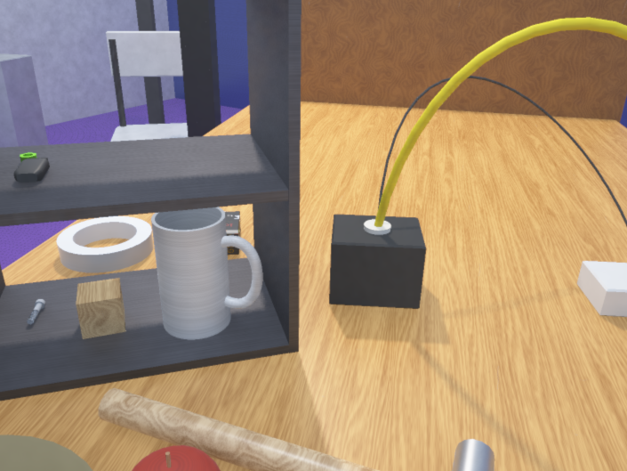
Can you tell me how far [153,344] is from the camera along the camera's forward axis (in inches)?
19.62

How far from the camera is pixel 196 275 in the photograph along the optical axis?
478 millimetres

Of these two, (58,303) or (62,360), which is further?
(58,303)

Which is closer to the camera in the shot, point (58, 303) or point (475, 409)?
point (475, 409)

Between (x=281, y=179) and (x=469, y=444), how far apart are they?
25.0cm

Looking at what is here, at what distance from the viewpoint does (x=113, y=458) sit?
15.47 inches

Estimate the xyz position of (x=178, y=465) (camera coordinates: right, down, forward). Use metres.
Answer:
(-0.079, 0.134, 0.317)

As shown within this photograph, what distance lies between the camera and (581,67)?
1365 mm

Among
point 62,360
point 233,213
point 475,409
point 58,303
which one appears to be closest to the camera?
point 475,409

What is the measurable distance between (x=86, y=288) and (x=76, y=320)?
0.137 ft

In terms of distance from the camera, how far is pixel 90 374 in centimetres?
46.0

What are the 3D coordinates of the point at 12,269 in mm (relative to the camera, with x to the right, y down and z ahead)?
(-357, 40, 638)

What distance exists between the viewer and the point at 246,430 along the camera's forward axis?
0.387m

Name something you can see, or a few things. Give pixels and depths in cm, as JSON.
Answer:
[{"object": "bolt", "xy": [36, 311], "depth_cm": 53.1}, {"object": "mug", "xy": [198, 272], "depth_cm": 47.7}, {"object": "cube", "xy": [100, 308], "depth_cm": 49.7}, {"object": "plug", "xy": [32, 170], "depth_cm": 43.6}]

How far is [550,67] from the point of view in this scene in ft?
4.524

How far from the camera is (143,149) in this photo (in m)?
0.531

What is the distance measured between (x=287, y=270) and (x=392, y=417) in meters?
0.149

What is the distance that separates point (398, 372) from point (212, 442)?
0.181m
